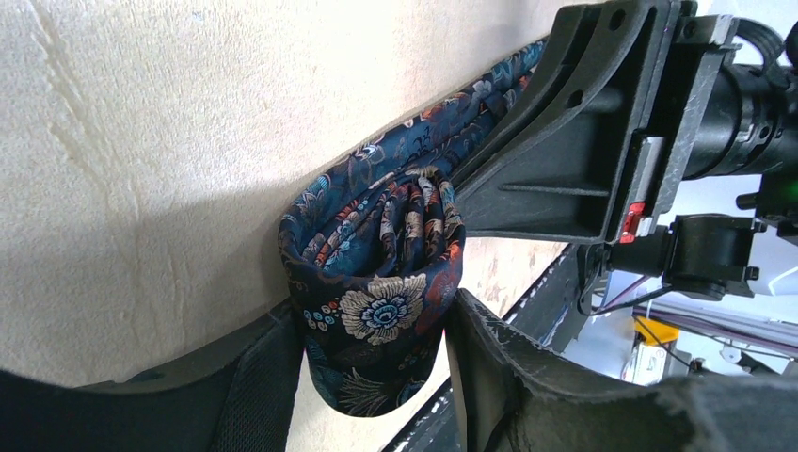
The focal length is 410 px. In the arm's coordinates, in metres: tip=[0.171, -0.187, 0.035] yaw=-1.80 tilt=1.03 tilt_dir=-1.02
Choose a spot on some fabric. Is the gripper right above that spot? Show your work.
Fabric: at (373, 230)
Going straight down, the gripper lands at: (383, 298)
Error right in the picture ≈ 0.005 m (measured parallel to the ground, though from here the point appears left of the landing spot)
Error up in the picture ≈ 0.024 m
Picture right, in the arm's axes = (cos(yaw), sin(yaw)) = (cos(-1.80), sin(-1.80)) = (-0.227, -0.974)
Picture up, in the arm's axes = (-sin(yaw), cos(yaw)) = (0.974, -0.227)
Move = error right × picture right + error up × picture up = 0.005 × (-0.227, -0.974) + 0.024 × (0.974, -0.227) = (0.022, -0.010) m
Goal = tip + move = (0.171, -0.187) + (0.022, -0.010) = (0.193, -0.197) m
Length of the move = √(0.022² + (-0.010)²) = 0.024 m
Lined up (within 0.02 m)? 0.024 ≥ 0.02, so no
